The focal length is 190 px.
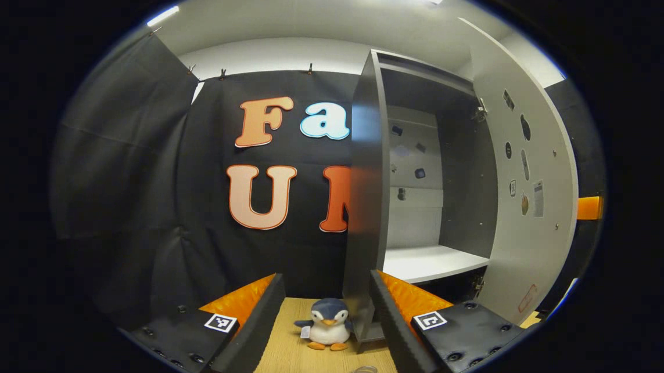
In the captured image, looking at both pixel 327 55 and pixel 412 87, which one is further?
pixel 327 55

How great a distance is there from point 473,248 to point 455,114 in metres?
0.530

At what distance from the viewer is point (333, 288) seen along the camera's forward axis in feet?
2.251

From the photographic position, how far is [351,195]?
0.614 m

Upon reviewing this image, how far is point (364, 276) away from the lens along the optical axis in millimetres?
365

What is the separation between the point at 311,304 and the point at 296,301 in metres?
0.073

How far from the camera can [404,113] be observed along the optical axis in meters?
0.672

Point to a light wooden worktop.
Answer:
[296, 365]

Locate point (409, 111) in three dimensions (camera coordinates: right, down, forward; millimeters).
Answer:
(326, -360, 675)

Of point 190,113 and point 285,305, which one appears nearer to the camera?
point 285,305

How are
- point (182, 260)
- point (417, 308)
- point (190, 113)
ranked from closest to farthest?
point (417, 308) < point (182, 260) < point (190, 113)

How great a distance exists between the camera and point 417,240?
0.597 metres

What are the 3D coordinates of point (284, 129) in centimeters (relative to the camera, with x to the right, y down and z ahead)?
(-21.5, -30.0, 79.3)

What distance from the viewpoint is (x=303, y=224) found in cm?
71.9

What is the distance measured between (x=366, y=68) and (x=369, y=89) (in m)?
0.104

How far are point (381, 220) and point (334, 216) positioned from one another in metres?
0.410

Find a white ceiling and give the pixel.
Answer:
[302, 14]

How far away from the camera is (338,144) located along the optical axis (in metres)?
0.801

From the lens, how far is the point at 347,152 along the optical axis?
795 mm
